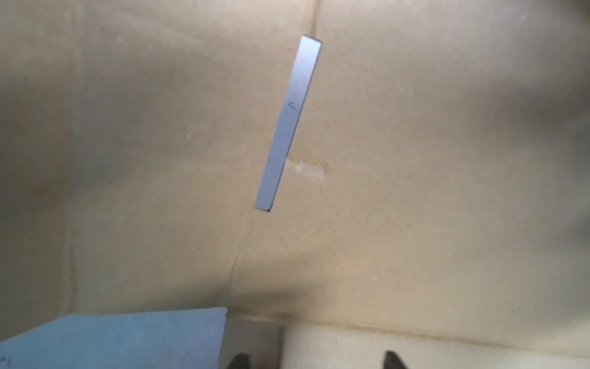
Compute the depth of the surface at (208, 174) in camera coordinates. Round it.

0.10 m

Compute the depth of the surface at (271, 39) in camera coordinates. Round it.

0.08 m

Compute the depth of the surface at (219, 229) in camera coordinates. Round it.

0.11 m

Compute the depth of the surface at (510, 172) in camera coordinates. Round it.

0.11 m

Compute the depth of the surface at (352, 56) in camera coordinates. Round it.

0.08 m

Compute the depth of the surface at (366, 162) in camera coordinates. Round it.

0.10 m

